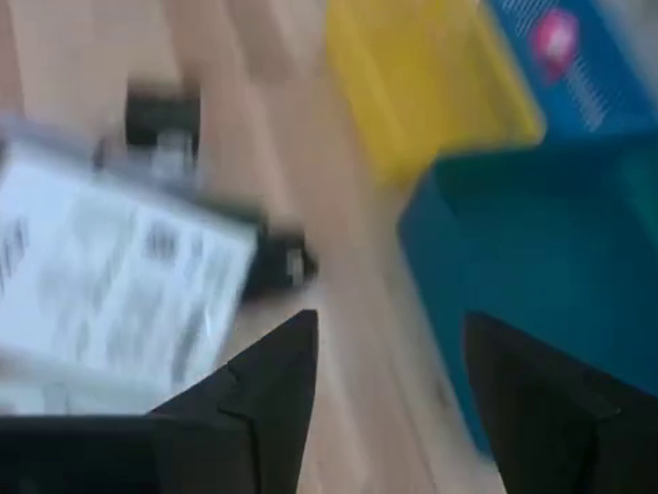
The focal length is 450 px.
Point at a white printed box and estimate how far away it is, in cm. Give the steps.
Location: (88, 283)
Opposite edges: (52, 371), (124, 181)
Apparent span = √((124 − 52)² + (371 − 181)²) = 203 px
Actual span ≈ 8.8 cm
Depth = focal length × actual span / apparent span = 450 × 8.8 / 203 = 19.5 cm
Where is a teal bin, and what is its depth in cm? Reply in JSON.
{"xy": [584, 238], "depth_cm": 35.5}
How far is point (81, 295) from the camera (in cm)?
19.1
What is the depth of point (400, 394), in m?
0.263
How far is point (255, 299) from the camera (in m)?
0.244
